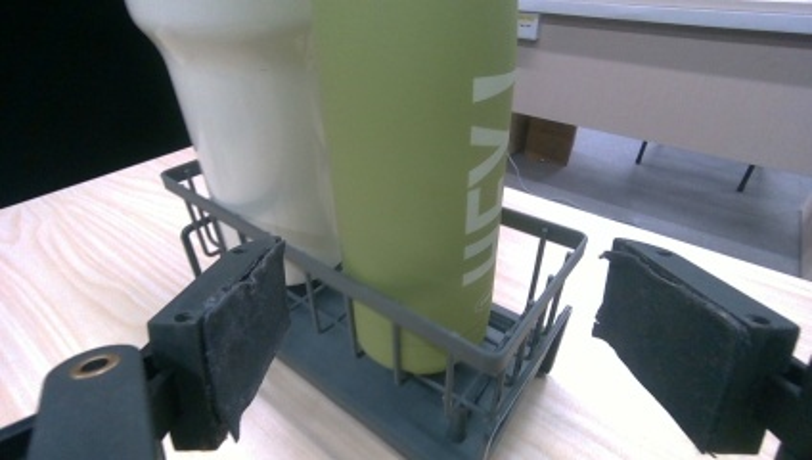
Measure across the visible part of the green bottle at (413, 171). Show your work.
Physical size ≈ 6.2 cm
Opposite edges: (332, 171), (502, 171)
Size in the image = 502 - 332 = 170 px
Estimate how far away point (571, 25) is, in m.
1.383
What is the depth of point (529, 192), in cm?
181.8
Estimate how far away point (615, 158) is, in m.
2.089
